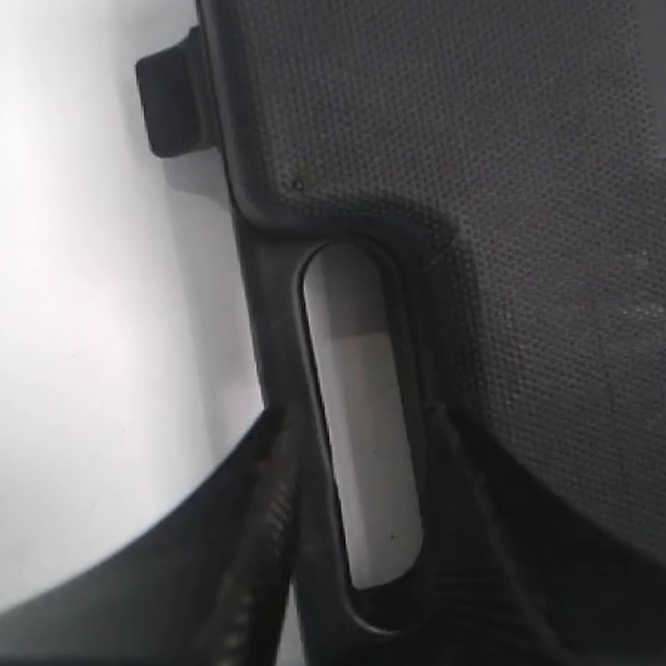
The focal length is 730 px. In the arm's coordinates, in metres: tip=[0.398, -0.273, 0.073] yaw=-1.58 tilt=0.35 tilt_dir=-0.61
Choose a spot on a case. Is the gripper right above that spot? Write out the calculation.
Case: pixel (525, 193)
Going straight down, the gripper lands at: (313, 402)
Error right in the image ≈ 0.051 m
Error up in the image ≈ 0.052 m
Image right, in the arm's axes = (cos(yaw), sin(yaw)) = (cos(-1.58), sin(-1.58)) = (-0.009, -1.000)
Image up, in the arm's axes = (-sin(yaw), cos(yaw)) = (1.000, -0.009)
Move = error right × image right + error up × image up = 0.051 × (-0.009, -1.000) + 0.052 × (1.000, -0.009) = (0.052, -0.051) m
New position = tip + move = (0.398, -0.273) + (0.052, -0.051) = (0.450, -0.324) m
Distance to move = √(0.052² + (-0.051)²) = 0.073 m
Lined up (within 0.02 m)? 0.073 ≥ 0.02, so no
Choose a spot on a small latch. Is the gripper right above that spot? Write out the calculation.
Small latch: pixel (171, 104)
Going straight down, the gripper lands at: (313, 402)
Error right in the image ≈ -0.035 m
Error up in the image ≈ 0.077 m
Image right, in the arm's axes = (cos(yaw), sin(yaw)) = (cos(-1.58), sin(-1.58)) = (-0.009, -1.000)
Image up, in the arm's axes = (-sin(yaw), cos(yaw)) = (1.000, -0.009)
Move = error right × image right + error up × image up = -0.035 × (-0.009, -1.000) + 0.077 × (1.000, -0.009) = (0.077, 0.034) m
New position = tip + move = (0.398, -0.273) + (0.077, 0.034) = (0.475, -0.239) m
Distance to move = √(0.077² + 0.034²) = 0.084 m
Lined up (within 0.02 m)? 0.084 ≥ 0.02, so no
